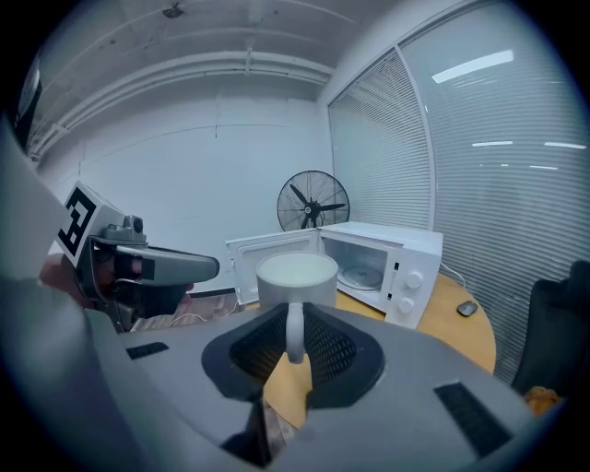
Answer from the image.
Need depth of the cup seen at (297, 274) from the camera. 0.12 m
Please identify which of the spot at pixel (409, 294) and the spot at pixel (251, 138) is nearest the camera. the spot at pixel (409, 294)
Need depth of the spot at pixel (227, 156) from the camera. 1.40 m
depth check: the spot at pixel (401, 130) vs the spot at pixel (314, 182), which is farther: the spot at pixel (314, 182)
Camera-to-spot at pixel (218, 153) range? 1.37 m
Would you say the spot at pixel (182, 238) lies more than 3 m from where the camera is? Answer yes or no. no
